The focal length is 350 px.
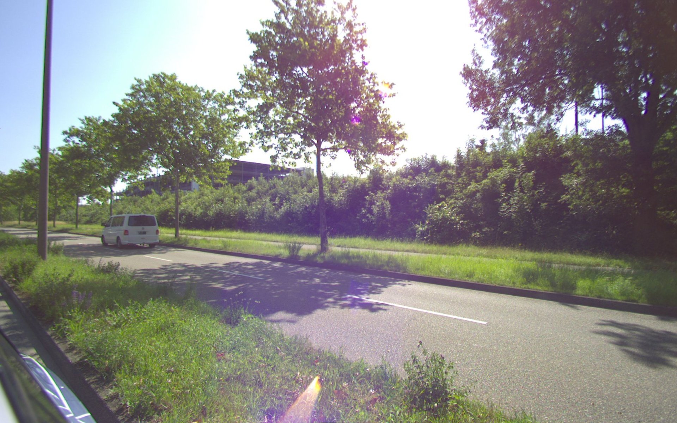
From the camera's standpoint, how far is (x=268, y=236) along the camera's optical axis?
100 ft

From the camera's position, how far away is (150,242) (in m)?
18.6

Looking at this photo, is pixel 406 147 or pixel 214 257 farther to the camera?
pixel 406 147

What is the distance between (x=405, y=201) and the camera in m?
27.6

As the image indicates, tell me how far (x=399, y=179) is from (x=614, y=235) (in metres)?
14.7

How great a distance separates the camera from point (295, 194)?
3925cm

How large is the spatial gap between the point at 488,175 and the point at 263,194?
28397 millimetres

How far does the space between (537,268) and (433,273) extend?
283 centimetres

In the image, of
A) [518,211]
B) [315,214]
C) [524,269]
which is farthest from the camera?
[315,214]

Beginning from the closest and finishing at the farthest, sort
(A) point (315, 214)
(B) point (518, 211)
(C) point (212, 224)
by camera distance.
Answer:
(B) point (518, 211) < (A) point (315, 214) < (C) point (212, 224)

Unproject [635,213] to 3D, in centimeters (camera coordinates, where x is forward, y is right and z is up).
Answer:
(1506, 1292, -15)

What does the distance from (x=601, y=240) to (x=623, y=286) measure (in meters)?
12.3

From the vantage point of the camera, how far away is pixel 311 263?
41.4ft

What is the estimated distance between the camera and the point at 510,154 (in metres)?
24.8

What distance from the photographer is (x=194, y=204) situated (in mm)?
48496

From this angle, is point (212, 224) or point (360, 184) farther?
point (212, 224)

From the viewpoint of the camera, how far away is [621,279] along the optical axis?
7600 millimetres

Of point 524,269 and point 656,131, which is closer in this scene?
point 524,269

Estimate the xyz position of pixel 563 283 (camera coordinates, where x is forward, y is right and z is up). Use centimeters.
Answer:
(801, 524, -161)

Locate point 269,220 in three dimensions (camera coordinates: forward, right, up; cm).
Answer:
(3550, -647, -101)

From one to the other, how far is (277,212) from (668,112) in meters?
27.5

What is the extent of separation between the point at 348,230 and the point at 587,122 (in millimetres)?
16565

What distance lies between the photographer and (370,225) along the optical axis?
87.3 ft
